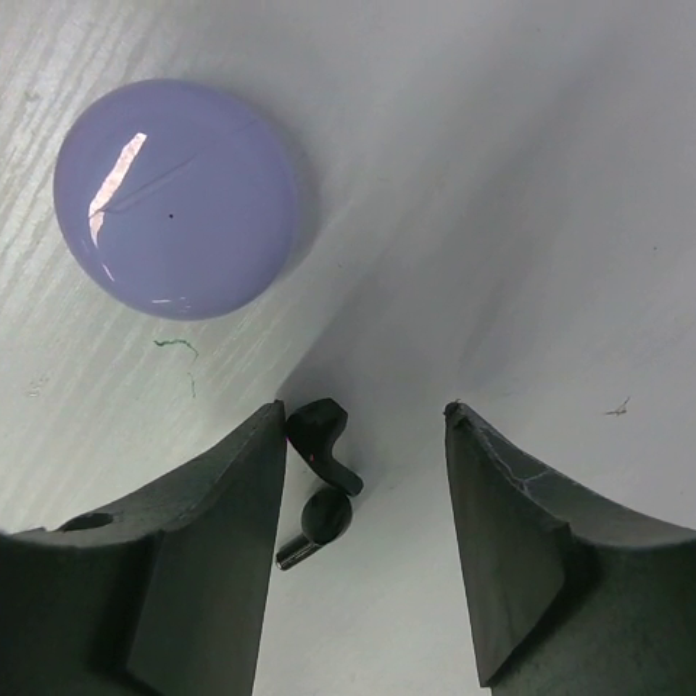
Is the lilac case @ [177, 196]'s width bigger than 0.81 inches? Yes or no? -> yes
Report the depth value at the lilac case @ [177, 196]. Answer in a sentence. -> The camera is 4.4 inches from the lilac case @ [177, 196].
